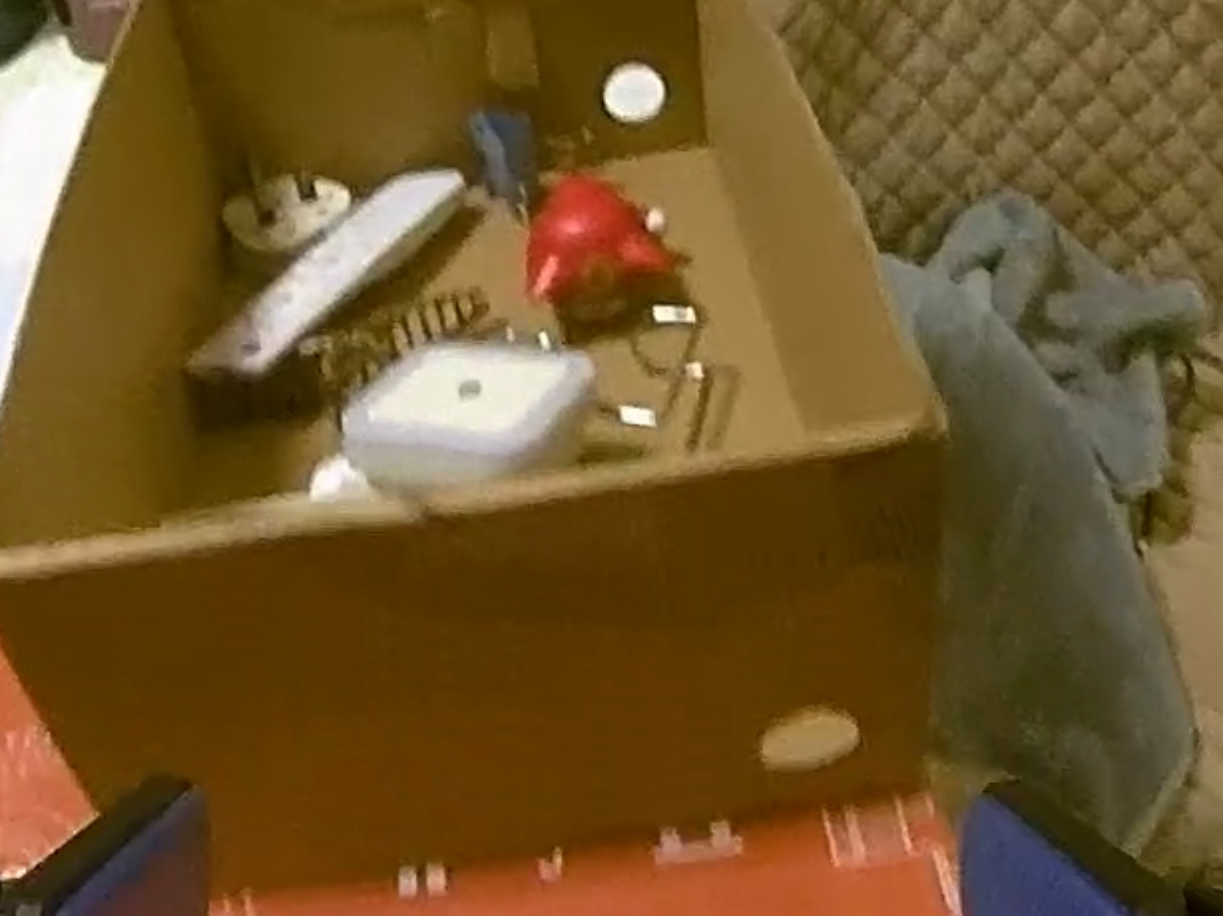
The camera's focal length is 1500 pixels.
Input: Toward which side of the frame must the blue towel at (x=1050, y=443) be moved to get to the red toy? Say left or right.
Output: Left.
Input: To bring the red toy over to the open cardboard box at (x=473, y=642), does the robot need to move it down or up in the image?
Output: Down.
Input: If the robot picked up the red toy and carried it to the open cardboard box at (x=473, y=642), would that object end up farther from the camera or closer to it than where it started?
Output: Closer.
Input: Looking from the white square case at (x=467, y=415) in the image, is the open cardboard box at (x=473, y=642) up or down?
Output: Down.
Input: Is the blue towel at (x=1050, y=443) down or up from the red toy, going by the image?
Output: Down.
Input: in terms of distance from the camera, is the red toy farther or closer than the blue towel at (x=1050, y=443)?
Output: Closer.
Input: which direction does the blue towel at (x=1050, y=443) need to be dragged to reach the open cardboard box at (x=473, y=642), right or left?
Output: Left.
